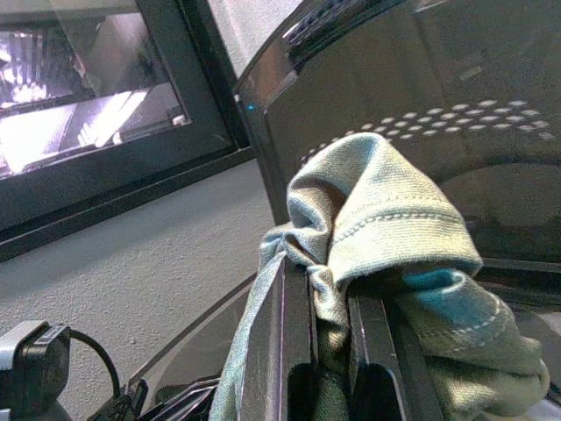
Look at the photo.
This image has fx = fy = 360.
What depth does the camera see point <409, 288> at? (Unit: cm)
8.1
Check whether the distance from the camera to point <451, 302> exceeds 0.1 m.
nope
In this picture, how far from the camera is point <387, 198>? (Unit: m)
0.080
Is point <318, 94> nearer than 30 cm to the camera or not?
nope
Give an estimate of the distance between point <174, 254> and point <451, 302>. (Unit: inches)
22.7
